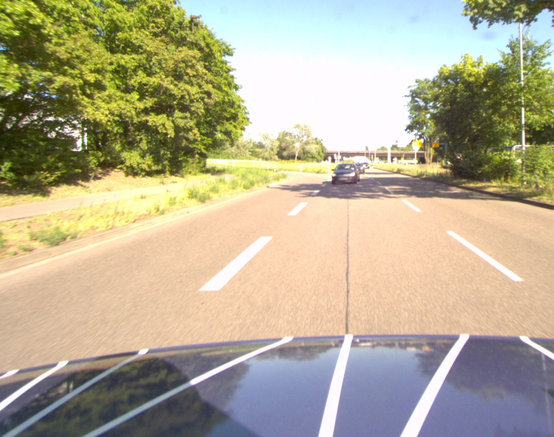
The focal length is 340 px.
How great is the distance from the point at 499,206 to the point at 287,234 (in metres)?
7.25

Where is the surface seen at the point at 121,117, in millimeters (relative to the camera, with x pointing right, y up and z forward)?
(-7120, 4896, 17517)

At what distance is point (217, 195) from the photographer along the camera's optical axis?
51.0 feet

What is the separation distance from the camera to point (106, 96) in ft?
47.1

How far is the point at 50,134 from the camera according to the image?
1436 centimetres

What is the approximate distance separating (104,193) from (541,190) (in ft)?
56.9

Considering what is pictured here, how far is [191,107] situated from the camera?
18.7 m

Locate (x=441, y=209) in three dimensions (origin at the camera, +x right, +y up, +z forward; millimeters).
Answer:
(5303, 227, 10251)

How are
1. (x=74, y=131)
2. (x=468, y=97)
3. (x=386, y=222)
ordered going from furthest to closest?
(x=74, y=131)
(x=468, y=97)
(x=386, y=222)

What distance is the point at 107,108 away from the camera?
14694mm

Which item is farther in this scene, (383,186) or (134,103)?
(383,186)

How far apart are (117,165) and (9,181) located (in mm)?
6643

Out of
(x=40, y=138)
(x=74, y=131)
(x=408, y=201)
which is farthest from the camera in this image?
(x=74, y=131)

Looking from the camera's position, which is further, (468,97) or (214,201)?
(468,97)

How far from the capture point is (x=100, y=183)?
55.2 ft

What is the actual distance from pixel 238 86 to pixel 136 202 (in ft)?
57.2

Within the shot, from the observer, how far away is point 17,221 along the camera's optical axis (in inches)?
371

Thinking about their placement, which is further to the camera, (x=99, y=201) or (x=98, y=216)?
(x=99, y=201)

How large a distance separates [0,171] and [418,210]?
42.8 feet

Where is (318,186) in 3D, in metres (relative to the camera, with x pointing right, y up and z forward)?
(2.86, 2.13, 22.61)

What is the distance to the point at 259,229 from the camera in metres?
9.19

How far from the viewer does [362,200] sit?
1336cm

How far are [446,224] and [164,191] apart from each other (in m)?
12.3
